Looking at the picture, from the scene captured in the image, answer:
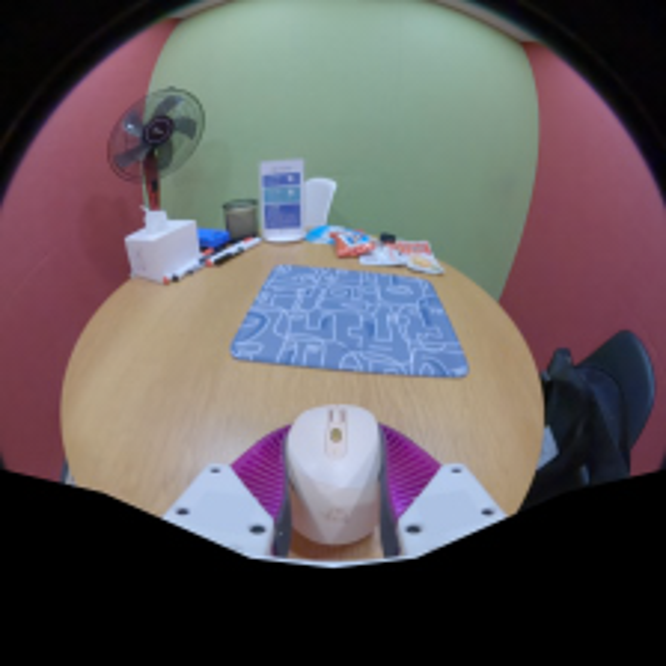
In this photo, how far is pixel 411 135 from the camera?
98.5cm

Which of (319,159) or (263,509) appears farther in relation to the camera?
(319,159)

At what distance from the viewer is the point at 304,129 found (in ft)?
3.247

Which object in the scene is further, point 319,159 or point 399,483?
point 319,159

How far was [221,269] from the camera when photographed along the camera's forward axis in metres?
0.473

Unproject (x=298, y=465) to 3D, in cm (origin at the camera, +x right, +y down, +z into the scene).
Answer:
(-1.7, 6.5, 11.4)

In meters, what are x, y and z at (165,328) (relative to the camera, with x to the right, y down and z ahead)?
(-0.247, -0.005, 0.324)

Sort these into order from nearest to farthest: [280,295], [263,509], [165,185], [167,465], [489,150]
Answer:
[263,509], [167,465], [280,295], [489,150], [165,185]

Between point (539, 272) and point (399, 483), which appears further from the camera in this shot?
point (539, 272)

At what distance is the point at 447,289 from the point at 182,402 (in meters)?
0.470

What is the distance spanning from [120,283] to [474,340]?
5.482 ft

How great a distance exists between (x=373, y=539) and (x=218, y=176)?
1546mm

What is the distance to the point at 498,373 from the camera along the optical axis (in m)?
0.298

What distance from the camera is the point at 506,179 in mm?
1050

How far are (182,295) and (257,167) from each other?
1.083 meters

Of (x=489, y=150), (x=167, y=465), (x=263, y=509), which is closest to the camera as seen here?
(x=263, y=509)

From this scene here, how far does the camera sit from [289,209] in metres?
0.547

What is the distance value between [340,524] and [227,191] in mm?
1506

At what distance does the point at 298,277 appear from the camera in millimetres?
444

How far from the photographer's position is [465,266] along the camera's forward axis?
4.741 feet

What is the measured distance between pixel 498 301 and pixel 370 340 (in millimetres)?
1700

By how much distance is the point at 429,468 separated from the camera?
99 mm

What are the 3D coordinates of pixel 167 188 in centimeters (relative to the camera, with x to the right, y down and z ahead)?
(-98.3, -85.2, 112.4)
